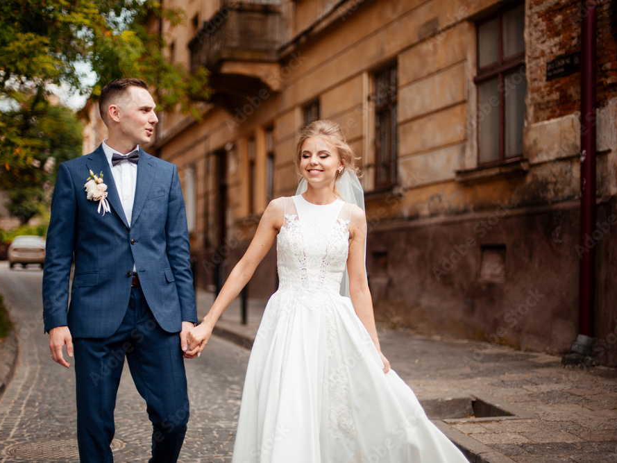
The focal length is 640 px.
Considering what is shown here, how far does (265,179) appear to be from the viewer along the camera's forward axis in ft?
55.6

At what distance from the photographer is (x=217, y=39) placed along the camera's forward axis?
1566 cm

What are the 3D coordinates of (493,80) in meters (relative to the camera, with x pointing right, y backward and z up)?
(2.57, -8.96, 2.10)

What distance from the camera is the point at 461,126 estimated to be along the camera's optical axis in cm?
937

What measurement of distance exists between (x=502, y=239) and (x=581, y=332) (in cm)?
188

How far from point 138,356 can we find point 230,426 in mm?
2357

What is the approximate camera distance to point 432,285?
9882 millimetres

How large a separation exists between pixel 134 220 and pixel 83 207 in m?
0.24

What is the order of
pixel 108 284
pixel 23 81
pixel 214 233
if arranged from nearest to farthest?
pixel 108 284 → pixel 23 81 → pixel 214 233

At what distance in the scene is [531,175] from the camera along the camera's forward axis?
26.2 ft

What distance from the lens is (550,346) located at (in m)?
7.54

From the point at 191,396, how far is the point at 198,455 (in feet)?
6.06

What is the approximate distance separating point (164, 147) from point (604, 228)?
22.4 m

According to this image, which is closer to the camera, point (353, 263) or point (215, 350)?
point (353, 263)

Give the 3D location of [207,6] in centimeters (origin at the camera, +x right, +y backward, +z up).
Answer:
(-307, -1955, 685)

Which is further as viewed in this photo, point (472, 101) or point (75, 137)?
point (75, 137)

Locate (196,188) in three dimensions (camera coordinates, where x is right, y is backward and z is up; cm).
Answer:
(-393, -2244, 151)

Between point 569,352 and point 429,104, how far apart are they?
15.0 ft

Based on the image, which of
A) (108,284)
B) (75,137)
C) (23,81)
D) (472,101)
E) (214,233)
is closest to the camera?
(108,284)

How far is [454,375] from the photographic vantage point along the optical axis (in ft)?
21.5

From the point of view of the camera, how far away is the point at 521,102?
8.49 m

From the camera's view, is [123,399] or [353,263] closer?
[353,263]

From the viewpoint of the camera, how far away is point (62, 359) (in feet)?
9.43
